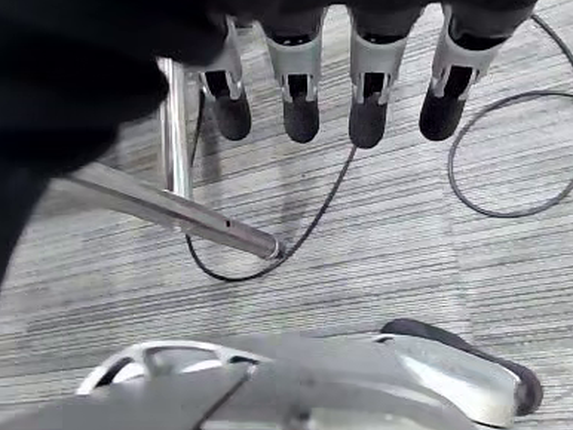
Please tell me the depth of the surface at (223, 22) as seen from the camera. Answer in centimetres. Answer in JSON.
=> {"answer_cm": 7.3}
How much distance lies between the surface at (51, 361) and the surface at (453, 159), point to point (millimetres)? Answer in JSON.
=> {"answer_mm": 694}
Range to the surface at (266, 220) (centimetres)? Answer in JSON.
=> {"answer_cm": 66.2}
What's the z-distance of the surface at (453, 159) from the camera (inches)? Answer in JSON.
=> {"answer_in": 23.2}
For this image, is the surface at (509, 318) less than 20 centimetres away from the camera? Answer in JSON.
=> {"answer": false}
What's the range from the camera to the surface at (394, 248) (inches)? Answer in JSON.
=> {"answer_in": 23.2}
